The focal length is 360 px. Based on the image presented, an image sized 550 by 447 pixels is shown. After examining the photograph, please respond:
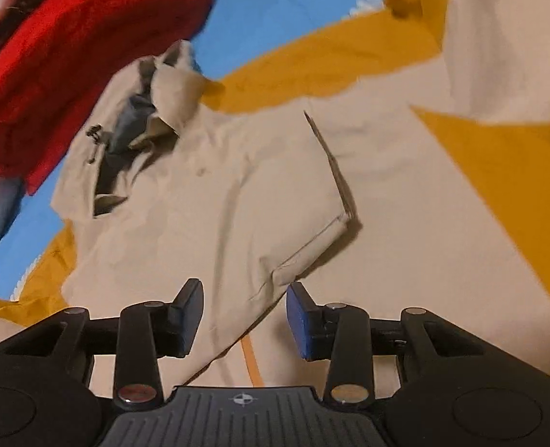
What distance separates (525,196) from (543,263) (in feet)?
0.13

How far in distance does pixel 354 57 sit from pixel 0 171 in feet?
2.40

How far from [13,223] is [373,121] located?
78.5 centimetres

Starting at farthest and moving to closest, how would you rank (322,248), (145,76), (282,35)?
(145,76), (282,35), (322,248)

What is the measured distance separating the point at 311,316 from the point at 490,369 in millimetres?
51

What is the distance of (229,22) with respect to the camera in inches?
20.10

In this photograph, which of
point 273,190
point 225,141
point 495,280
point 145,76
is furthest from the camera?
point 145,76

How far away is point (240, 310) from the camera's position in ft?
0.77

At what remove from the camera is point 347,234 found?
0.22 meters

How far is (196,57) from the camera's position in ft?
1.66

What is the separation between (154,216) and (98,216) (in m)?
0.09

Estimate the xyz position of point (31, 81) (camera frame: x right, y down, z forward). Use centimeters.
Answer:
(-43.3, -25.2, 50.2)

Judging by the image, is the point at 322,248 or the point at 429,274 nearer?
the point at 429,274

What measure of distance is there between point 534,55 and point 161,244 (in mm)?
339

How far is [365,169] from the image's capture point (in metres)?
0.24

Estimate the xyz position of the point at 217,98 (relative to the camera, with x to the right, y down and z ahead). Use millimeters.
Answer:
(-59, -132, 361)

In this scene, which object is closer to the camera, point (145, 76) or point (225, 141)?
point (225, 141)

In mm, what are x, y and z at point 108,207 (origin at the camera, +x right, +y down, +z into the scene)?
(-191, -17, 383)

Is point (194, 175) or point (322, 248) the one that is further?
point (194, 175)

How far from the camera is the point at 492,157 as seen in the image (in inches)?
7.24

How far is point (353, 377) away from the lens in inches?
2.57

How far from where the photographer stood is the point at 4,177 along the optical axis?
24.71 inches

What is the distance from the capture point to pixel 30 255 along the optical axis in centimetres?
51.8
